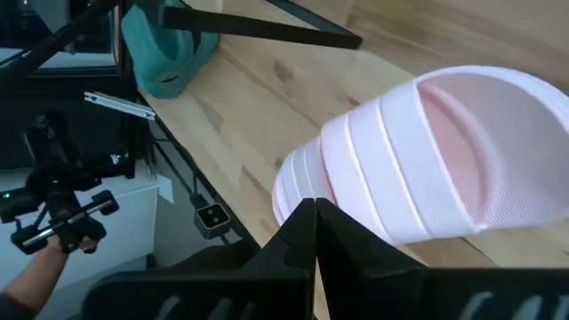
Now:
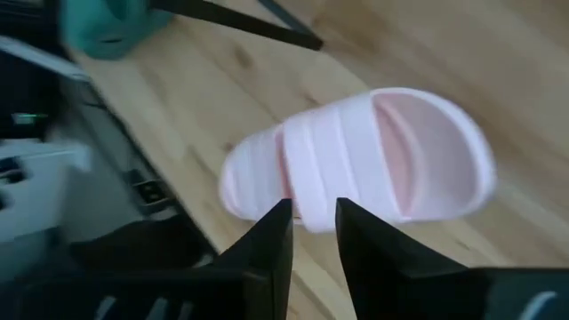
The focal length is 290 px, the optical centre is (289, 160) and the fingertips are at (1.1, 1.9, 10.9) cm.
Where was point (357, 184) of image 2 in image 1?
[409, 189]
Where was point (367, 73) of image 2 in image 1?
[414, 62]
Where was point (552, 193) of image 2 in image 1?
out of view
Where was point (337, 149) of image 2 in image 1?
[381, 149]
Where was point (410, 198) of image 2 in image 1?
[484, 202]
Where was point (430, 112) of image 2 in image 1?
[496, 88]
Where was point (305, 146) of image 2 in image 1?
[346, 149]
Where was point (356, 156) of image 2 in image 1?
[404, 155]
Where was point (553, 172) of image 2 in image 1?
out of view
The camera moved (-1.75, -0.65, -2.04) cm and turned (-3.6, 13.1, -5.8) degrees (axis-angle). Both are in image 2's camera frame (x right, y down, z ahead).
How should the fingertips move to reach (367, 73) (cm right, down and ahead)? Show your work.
Match in image 1: (414, 62)
Lens distortion: small
Without the rotation = (414, 62) rotated by (3.6, -13.1, 5.8) degrees = (353, 58)
Shift in y = 58 - 73 = -15 px
Pixels from centre = 58 - 160 = -102 px
Depth = (focal length * move down - pixels from centre * move ahead) / shift = (290 * (-0.65) - (-102) * (-2.04)) / (-15) = (-188.5 - 208.08) / (-15) = -396.58 / (-15) = 26.4 cm
Right of the camera = (x - centre x) * depth / focal length = (367 - 289) * 26.4 / 290 = 7.1 cm
Down from the camera = (y - centre y) * depth / focal length = (73 - 160) * 26.4 / 290 = -7.9 cm
From the fingertips = (right, down, depth) - fingertips = (7.1, -7.9, 26.4) - (1.1, 1.9, 10.9) = (6.0, -9.8, 15.5) cm
Would closing now pinch that exact spot? no
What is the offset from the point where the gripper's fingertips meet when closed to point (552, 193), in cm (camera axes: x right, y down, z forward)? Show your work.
Match in image 1: out of view, so can't triangulate
Estimated depth: about 21.4 cm
Right of the camera: about 19.6 cm
Down from the camera: about 2.4 cm
From the fingertips = (right, down, depth) - fingertips = (19.6, 2.4, 21.4) - (1.1, 1.9, 10.9) = (18.5, 0.5, 10.5) cm
Would closing now pinch that exact spot? no
